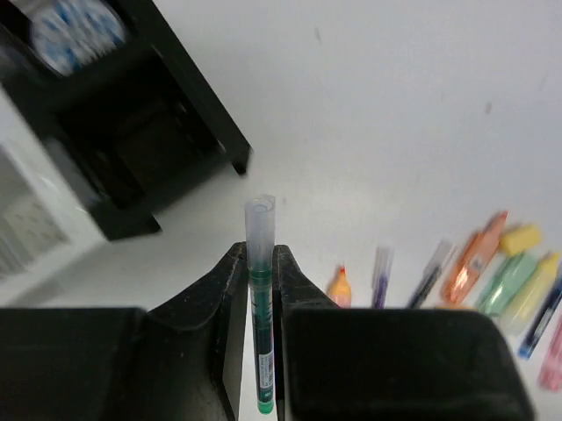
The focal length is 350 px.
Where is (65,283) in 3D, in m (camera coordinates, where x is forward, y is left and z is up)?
(0.329, 0.202, -0.068)

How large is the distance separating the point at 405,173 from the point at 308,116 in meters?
0.120

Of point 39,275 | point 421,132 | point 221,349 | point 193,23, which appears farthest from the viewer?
point 421,132

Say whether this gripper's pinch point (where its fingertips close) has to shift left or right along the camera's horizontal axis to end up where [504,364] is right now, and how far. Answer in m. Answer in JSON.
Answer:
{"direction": "right", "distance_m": 0.027}

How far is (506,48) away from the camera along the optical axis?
1.270 ft

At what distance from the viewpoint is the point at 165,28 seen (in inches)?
8.60

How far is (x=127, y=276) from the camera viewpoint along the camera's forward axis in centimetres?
33.6

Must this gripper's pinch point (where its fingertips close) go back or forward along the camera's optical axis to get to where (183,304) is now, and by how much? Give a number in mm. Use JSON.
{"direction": "back", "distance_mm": 68}

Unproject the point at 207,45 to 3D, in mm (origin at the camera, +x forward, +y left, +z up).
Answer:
(351, 68, 173)

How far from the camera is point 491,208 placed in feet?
1.244

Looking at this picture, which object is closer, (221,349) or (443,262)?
(221,349)

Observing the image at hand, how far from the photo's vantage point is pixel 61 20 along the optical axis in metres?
0.245

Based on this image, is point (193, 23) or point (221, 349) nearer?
point (221, 349)

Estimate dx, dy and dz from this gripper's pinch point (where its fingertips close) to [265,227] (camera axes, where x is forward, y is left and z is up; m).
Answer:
(-0.002, -0.002, 0.011)

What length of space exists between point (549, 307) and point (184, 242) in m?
0.404

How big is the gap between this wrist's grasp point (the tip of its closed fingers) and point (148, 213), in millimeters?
99

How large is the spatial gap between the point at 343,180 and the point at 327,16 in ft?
0.580

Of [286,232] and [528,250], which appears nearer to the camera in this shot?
[286,232]

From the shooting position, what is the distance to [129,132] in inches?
12.81

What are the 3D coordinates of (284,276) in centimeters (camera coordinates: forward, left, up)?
(10.3, -0.3, -1.9)

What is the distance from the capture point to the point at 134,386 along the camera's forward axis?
0.133 ft

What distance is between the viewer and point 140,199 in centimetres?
21.4

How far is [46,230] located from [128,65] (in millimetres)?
180

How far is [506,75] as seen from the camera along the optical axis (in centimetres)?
38.6

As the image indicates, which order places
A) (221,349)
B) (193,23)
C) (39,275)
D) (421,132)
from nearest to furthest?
(221,349) → (39,275) → (193,23) → (421,132)

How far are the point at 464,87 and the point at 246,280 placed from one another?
0.374 metres

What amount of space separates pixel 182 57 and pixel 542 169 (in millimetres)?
404
